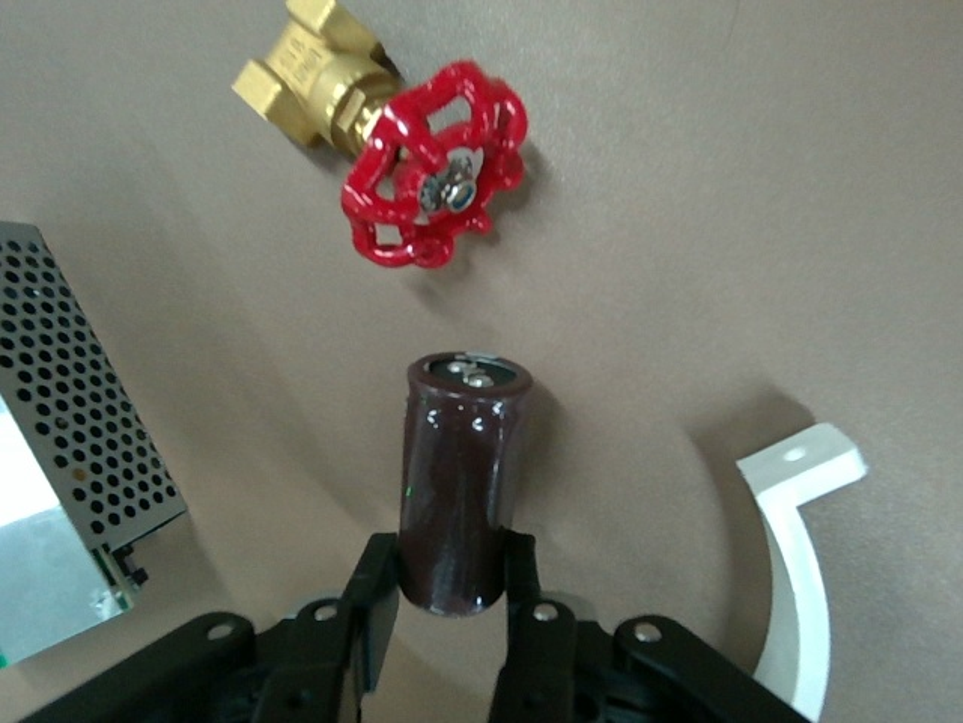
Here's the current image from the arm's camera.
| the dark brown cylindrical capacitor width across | 3 centimetres |
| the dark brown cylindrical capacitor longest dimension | 7 centimetres |
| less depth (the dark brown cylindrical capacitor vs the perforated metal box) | the dark brown cylindrical capacitor |
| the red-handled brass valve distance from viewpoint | 13 centimetres |
